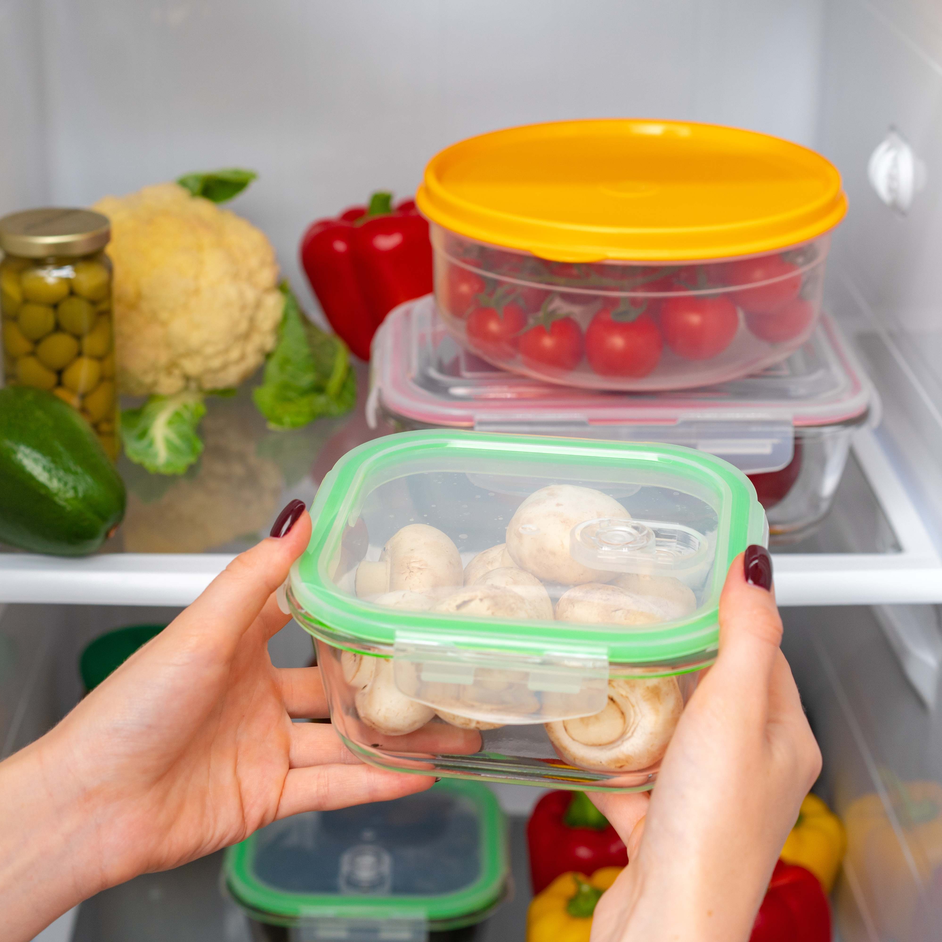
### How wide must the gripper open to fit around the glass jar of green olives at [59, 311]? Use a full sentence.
A grasp on the glass jar of green olives at [59, 311] requires a jaw opening of about 5 cm.

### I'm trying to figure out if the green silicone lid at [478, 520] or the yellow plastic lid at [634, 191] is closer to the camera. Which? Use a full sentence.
In the depth comparison of the green silicone lid at [478, 520] and the yellow plastic lid at [634, 191], the closer one is the green silicone lid.

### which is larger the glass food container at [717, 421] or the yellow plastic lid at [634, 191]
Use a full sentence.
Between the yellow plastic lid at [634, 191] and the glass food container at [717, 421], the bigger item is the glass food container.

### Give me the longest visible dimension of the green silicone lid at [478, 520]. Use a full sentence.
Measured end to end, the green silicone lid at [478, 520] is approximately 17 cm.

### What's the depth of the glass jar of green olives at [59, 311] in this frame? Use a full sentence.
Looking through the camera, the glass jar of green olives at [59, 311] is about 90 cm away.

